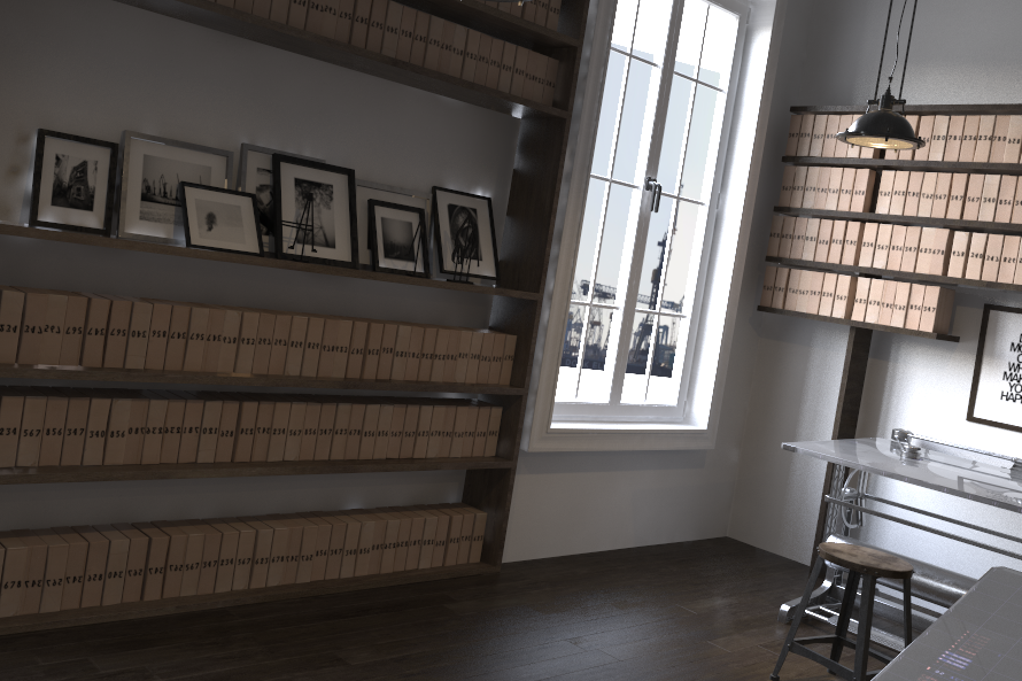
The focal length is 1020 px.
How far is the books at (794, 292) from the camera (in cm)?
547.6
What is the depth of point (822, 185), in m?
5.369
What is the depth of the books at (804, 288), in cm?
542.5
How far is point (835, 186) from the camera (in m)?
5.316
